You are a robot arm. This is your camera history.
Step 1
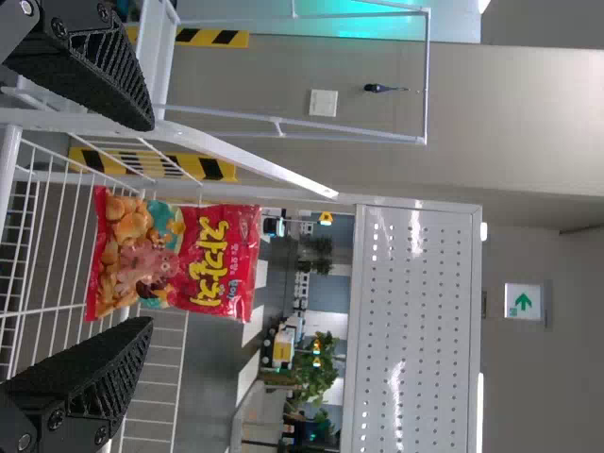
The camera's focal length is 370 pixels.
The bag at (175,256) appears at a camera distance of 1.6 feet.
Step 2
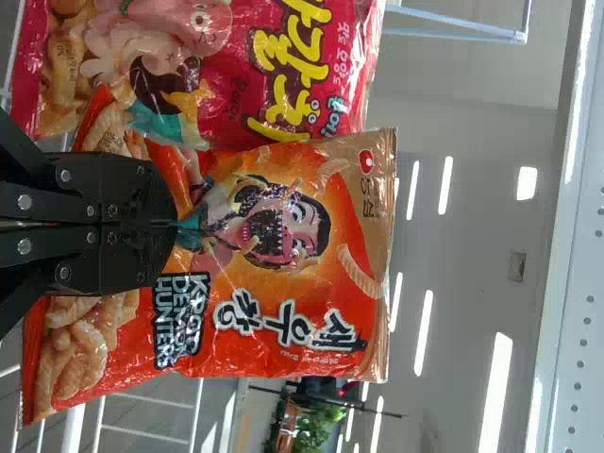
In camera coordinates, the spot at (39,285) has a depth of 0.4 feet.
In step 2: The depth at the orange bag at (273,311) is 0.7 feet.
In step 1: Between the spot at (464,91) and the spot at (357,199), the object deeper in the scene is the spot at (464,91).
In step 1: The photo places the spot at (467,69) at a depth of 5.4 feet.
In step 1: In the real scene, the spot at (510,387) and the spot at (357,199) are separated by 8.0 feet, point to point.
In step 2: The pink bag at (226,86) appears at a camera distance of 0.7 feet.
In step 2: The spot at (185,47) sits 0.7 feet from the camera.
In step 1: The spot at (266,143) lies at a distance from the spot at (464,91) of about 3.0 feet.
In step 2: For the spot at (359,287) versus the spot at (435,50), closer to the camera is the spot at (359,287).
